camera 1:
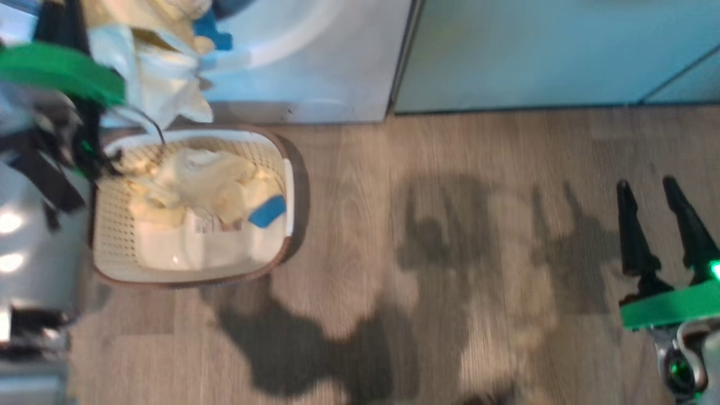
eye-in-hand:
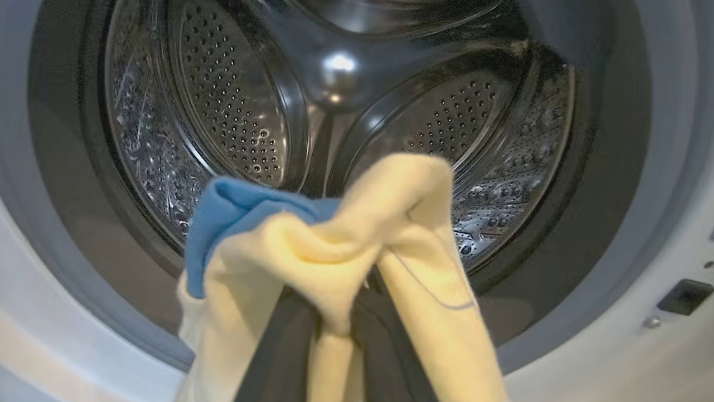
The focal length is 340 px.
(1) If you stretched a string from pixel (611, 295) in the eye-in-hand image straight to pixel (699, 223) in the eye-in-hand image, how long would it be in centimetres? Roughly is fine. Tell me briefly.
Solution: 5 cm
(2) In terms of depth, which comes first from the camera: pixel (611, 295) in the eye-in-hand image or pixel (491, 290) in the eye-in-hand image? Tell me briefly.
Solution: Pixel (611, 295) in the eye-in-hand image is nearer the lens.
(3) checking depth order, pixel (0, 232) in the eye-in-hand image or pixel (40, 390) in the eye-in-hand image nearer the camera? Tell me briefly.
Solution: It looks like pixel (0, 232) in the eye-in-hand image is nearer.
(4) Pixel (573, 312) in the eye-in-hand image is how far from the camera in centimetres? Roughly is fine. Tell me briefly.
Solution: Close to 19 cm.
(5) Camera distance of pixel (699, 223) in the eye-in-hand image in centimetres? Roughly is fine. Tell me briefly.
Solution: That's 16 cm.
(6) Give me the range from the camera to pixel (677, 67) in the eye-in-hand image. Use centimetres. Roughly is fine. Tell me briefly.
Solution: Pixel (677, 67) in the eye-in-hand image sits about 12 cm away.
